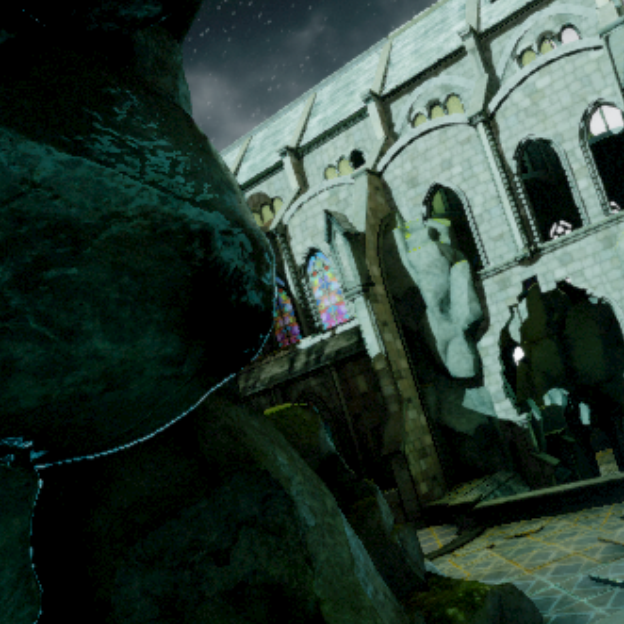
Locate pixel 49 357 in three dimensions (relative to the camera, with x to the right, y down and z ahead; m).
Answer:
(-1.84, 0.35, 4.60)

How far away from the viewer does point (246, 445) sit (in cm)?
760

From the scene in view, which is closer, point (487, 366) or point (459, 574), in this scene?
point (459, 574)

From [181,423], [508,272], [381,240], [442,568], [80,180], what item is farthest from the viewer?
[381,240]

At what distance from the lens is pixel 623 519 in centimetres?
1432

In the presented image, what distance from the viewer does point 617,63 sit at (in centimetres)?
2068

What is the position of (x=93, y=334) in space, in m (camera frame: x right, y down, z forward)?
(-1.61, 0.19, 4.81)

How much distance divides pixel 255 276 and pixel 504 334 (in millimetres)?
38267

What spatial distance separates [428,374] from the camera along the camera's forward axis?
25835mm

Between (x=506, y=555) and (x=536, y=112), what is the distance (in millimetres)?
18188

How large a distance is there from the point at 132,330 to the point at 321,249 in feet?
86.5

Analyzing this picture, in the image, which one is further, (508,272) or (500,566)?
(508,272)

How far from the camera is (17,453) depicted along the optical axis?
16.7 feet

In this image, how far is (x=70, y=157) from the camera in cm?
508

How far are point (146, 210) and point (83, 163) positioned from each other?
22.0 inches

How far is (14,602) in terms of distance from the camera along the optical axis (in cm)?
477

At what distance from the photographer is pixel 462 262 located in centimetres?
2574

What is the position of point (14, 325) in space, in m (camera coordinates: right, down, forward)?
(-1.95, 0.11, 4.34)

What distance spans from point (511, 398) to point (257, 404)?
1174 cm

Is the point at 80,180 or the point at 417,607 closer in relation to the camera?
the point at 80,180

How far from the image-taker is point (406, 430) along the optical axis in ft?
75.4

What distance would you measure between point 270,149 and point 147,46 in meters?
33.0

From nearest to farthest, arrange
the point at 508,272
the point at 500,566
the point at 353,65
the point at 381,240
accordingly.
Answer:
the point at 500,566
the point at 508,272
the point at 381,240
the point at 353,65
